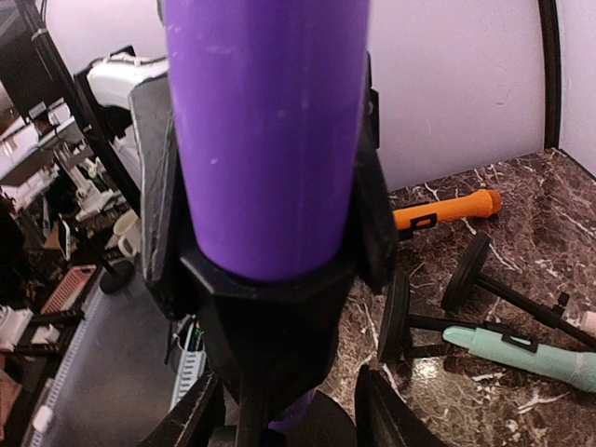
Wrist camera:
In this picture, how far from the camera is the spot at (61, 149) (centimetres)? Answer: The camera is 73.3 centimetres from the spot at (61, 149).
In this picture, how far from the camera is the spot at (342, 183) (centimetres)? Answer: The camera is 5.4 centimetres from the spot at (342, 183).
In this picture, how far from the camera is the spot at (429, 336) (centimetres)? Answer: The camera is 37.5 centimetres from the spot at (429, 336).
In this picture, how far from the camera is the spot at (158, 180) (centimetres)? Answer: The camera is 7.1 centimetres from the spot at (158, 180).
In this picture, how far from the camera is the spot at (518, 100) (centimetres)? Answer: The camera is 54.2 centimetres from the spot at (518, 100).
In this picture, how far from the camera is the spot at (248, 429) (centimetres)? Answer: The camera is 6.5 centimetres from the spot at (248, 429).
